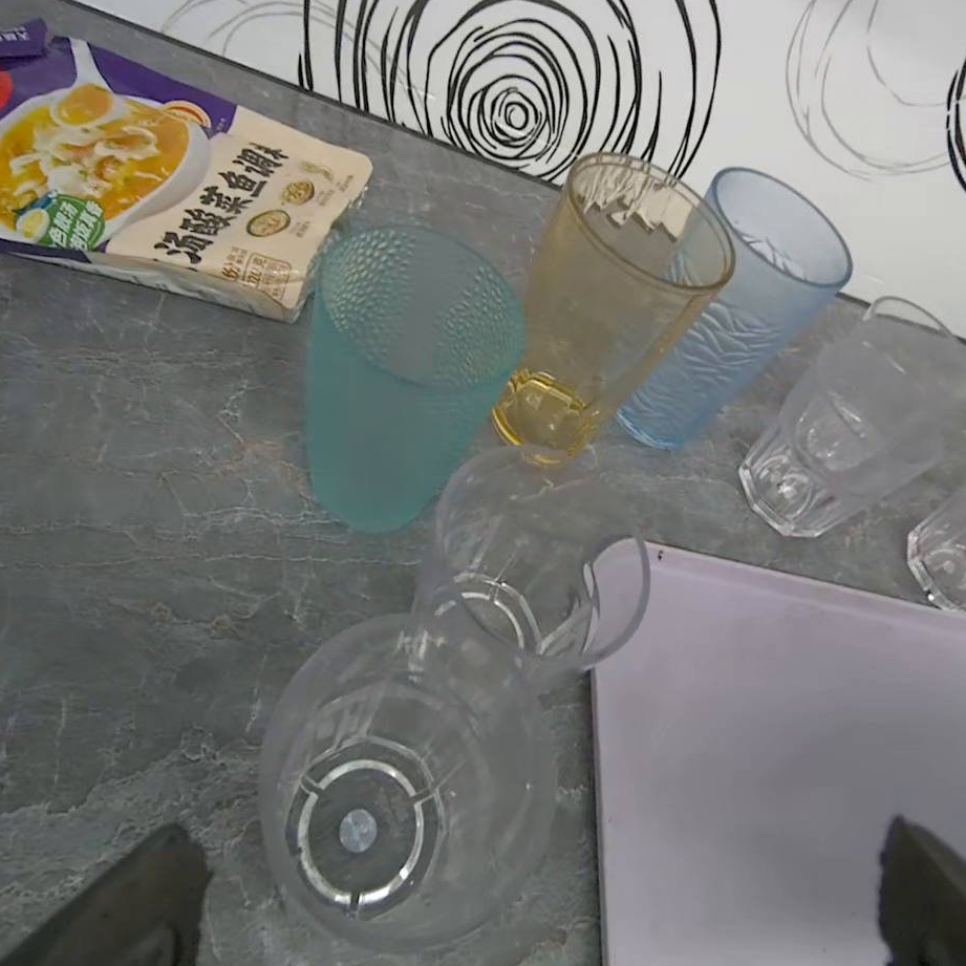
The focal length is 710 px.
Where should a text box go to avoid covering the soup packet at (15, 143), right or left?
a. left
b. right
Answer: b. right
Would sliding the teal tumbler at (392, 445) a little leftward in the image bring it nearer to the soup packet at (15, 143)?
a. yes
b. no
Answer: a. yes
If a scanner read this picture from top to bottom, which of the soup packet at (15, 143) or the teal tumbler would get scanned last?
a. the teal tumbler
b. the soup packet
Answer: a. the teal tumbler
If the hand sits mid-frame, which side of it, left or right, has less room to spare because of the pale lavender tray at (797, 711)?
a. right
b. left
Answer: a. right
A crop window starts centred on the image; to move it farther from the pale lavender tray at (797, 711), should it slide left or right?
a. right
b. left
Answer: b. left
